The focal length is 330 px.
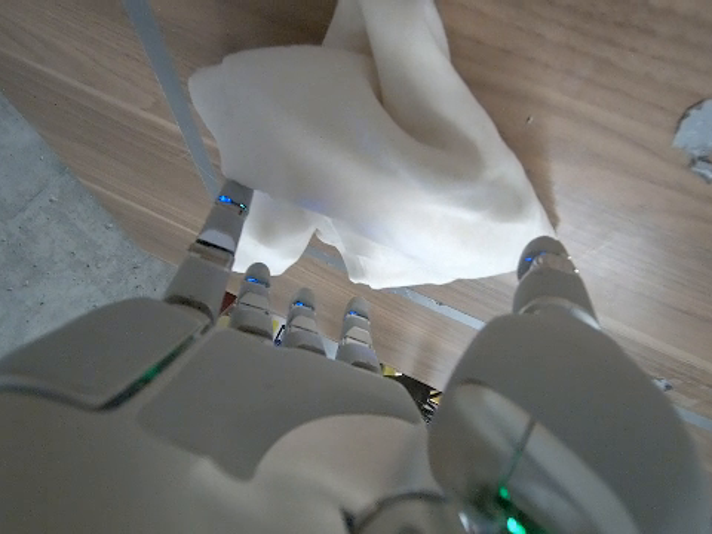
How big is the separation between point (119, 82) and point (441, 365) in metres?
0.405

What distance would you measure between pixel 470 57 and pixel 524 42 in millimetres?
19

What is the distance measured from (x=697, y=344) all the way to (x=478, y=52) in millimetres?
226

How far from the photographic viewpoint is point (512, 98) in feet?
0.449

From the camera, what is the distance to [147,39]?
0.201 metres

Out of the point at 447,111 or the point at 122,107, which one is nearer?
the point at 447,111

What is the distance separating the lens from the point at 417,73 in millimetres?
121

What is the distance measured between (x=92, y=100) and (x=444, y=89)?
29.1 centimetres

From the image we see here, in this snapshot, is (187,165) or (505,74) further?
(187,165)

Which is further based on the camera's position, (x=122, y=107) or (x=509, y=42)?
(x=122, y=107)

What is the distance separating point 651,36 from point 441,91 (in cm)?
6.8

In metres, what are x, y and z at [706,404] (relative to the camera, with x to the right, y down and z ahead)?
(0.281, 0.101, 0.245)

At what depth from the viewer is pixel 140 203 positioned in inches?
16.09

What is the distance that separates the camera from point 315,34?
0.154 metres

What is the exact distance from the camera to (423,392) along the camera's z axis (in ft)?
1.894

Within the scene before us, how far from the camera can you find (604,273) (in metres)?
0.189

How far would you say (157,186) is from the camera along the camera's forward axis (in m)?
0.349

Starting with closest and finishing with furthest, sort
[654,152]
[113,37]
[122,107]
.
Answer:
[654,152] → [113,37] → [122,107]

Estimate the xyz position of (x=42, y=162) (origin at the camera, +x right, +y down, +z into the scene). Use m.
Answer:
(-0.350, -0.108, 0.391)

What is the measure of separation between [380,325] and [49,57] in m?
0.356

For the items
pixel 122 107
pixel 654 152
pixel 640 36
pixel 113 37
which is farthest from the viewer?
pixel 122 107

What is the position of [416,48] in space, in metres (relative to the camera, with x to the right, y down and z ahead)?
(0.022, -0.073, 0.119)

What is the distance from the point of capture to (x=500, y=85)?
13.5cm
